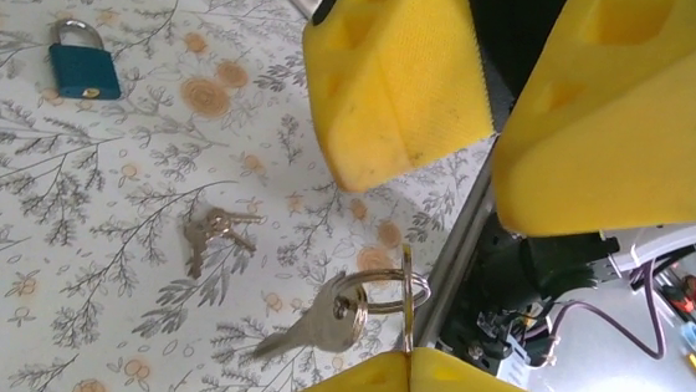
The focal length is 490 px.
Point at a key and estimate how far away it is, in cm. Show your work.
Location: (196, 234)
Opposite edges: (196, 222), (196, 278)
Size in the image = 278 - 222 = 56 px
Real size ~ 4.1 cm
Distance = focal length * real size / size in the image = 490 * 4.1 / 56 = 35.9 cm
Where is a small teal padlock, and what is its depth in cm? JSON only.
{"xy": [83, 70], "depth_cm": 32.6}
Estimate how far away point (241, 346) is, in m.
0.326
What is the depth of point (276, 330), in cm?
34.8
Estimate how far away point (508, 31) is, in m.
0.136
